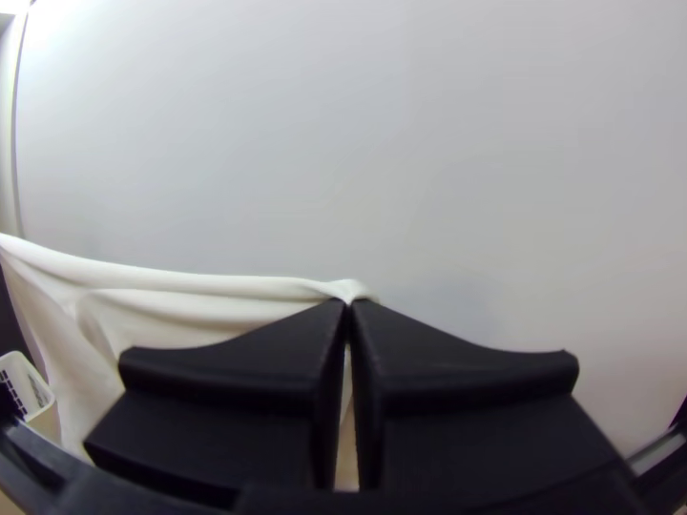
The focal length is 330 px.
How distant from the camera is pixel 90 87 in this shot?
0.44 m

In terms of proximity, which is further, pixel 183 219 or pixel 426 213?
pixel 183 219

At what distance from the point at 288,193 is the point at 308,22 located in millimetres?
221

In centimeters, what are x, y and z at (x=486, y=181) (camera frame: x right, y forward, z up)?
(15.6, 32.7, 8.0)

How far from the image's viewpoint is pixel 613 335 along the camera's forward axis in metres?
0.33

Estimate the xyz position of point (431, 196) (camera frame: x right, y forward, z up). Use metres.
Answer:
(0.097, 0.348, 0.066)

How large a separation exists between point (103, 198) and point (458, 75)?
2.072 feet

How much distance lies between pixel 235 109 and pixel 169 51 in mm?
179

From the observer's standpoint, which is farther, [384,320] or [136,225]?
[136,225]

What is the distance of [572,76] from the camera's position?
25.6 cm

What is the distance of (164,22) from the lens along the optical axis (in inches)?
14.49

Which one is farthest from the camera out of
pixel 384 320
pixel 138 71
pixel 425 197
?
pixel 138 71

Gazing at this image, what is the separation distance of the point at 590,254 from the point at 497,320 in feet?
0.47

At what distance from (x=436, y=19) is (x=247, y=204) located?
0.33m

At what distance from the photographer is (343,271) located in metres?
0.40

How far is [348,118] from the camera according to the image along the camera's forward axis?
1.136ft

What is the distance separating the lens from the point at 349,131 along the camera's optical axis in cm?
35.0

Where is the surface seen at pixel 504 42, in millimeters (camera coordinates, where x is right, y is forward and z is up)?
(177, 268, 230)

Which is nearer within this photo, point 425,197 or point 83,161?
point 425,197

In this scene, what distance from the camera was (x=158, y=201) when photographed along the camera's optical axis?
458 millimetres

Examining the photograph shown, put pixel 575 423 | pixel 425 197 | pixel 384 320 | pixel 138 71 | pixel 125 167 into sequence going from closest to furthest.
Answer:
pixel 575 423 < pixel 384 320 < pixel 425 197 < pixel 138 71 < pixel 125 167

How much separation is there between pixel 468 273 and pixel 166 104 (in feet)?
1.60

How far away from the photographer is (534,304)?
13.89 inches
